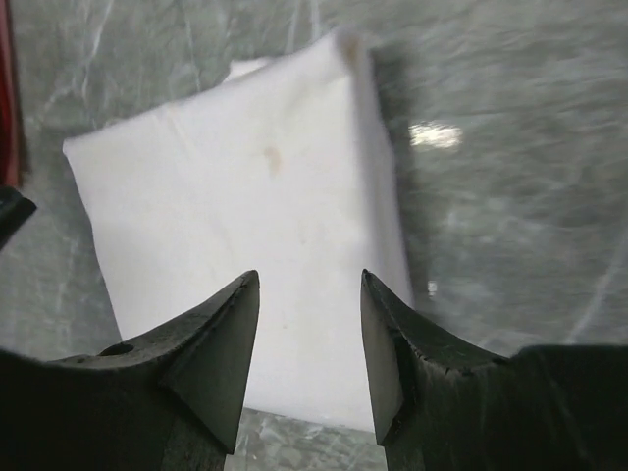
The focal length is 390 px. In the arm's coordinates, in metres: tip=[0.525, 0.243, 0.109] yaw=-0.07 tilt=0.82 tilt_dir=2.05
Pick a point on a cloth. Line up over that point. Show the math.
Cloth: at (262, 172)
Going straight down, the gripper lands at: (365, 250)
Offset right in the picture ≈ -0.065 m
Offset up in the picture ≈ 0.038 m
Picture right, in the arm's axes = (cos(yaw), sin(yaw)) = (cos(-0.07), sin(-0.07)) = (0.998, -0.070)
Picture up, in the arm's axes = (-sin(yaw), cos(yaw)) = (0.070, 0.998)
Move = offset right × picture right + offset up × picture up = -0.065 × (0.998, -0.070) + 0.038 × (0.070, 0.998) = (-0.062, 0.042) m
Goal = tip + move = (0.525, 0.243) + (-0.062, 0.042) = (0.463, 0.285) m
Distance to move = √((-0.062)² + 0.042²) = 0.075 m
Lined up already (within 0.02 m)? 0.075 ≥ 0.02, so no
